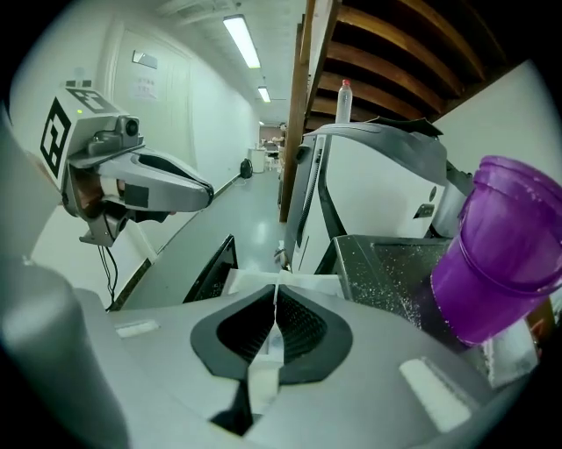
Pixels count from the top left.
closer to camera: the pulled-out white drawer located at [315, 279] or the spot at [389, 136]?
The pulled-out white drawer located at [315, 279].
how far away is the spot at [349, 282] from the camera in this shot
11.6 centimetres.
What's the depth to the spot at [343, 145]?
35.6 centimetres.
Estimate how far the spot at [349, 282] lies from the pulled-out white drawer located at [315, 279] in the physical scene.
6.2 centimetres.
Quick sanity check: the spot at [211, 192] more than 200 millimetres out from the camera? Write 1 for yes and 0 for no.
0
